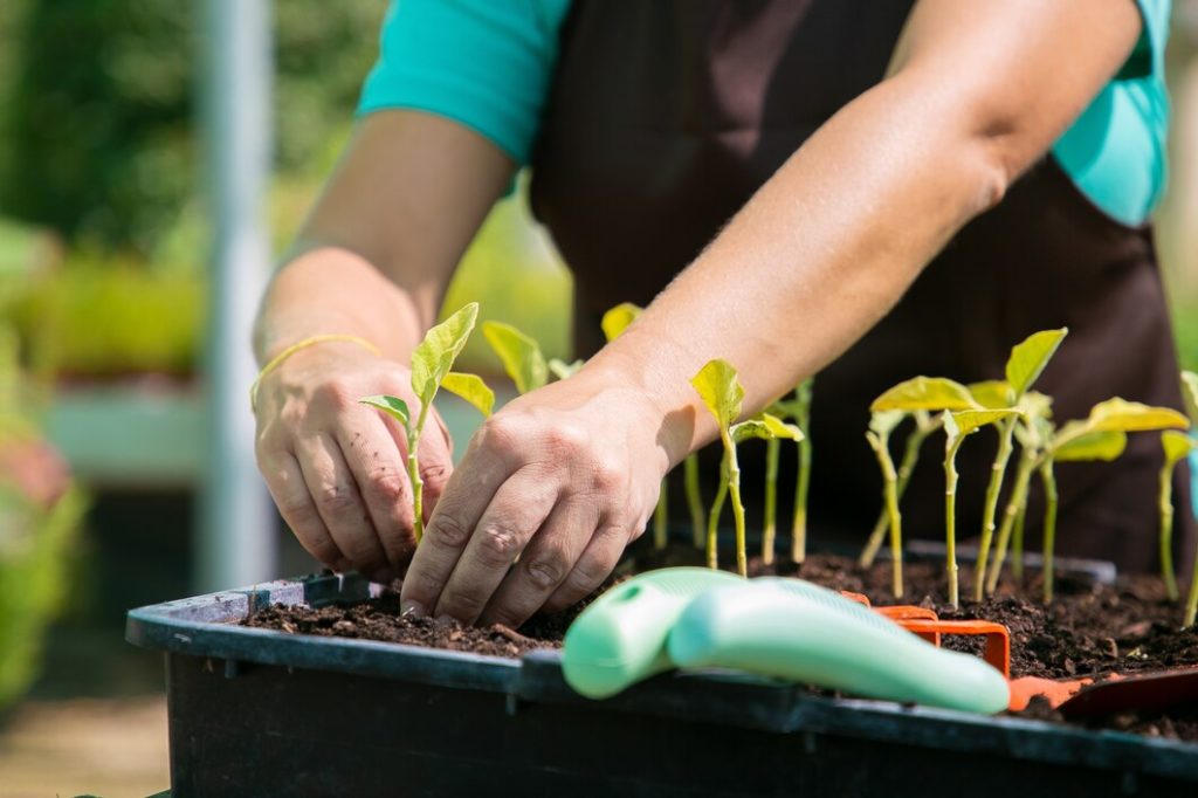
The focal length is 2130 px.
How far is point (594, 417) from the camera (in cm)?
116.6
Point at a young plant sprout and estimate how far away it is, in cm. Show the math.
Location: (1010, 397)
Edges: (975, 598), (1032, 335)
Apparent span = √((1032 - 975)² + (598 - 335)²) = 269 px
Physical span ≈ 16.5 cm
Distance from the camera = focal length × physical span / apparent span = 2130 × 16.5 / 269 = 130.7 cm
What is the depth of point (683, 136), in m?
1.625
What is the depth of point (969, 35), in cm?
132.1
